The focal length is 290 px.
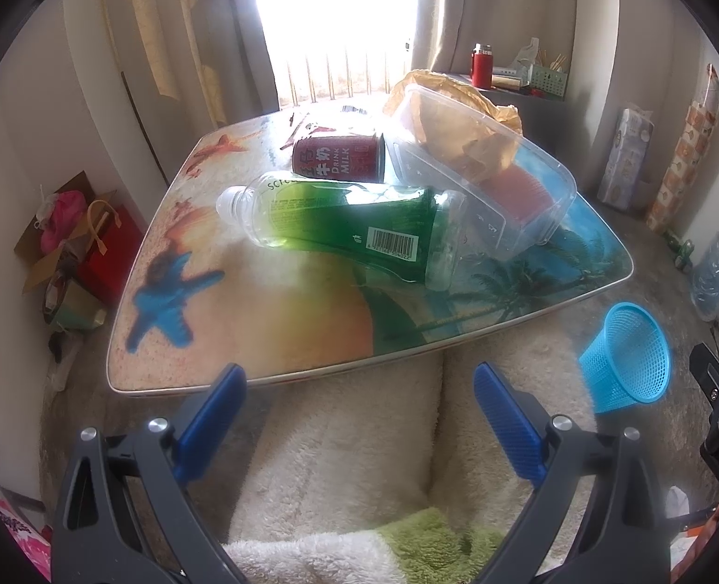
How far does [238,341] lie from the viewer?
21.1 centimetres

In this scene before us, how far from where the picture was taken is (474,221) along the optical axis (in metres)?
0.193

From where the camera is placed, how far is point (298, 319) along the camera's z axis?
21.9 cm

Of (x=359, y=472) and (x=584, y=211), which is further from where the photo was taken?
(x=584, y=211)

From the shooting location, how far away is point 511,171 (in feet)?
0.525

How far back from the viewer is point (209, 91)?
0.866 meters

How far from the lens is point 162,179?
3.557 ft

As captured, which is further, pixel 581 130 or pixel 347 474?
pixel 581 130

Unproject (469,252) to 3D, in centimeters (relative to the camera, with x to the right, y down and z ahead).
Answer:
(9.8, -3.5, 24.2)

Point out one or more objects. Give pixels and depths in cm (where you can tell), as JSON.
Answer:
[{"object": "red milk can", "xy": [340, 158], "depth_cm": 26.1}, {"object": "green-labelled plastic bottle", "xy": [350, 223], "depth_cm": 18.7}, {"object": "low beach-print table", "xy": [276, 335], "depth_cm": 21.2}, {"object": "clear plastic box", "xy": [481, 167]}, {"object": "blue mesh bin", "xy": [628, 358]}]

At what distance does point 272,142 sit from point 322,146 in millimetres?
220

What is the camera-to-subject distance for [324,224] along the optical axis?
195 millimetres

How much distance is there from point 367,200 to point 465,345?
132 mm

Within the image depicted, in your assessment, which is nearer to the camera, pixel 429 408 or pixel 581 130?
pixel 429 408

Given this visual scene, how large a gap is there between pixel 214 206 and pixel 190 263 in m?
0.097

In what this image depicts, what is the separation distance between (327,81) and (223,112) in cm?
122.9

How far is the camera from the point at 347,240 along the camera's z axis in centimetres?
19.3

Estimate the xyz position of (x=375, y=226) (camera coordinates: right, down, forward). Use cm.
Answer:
(1.0, -4.2, 18.0)
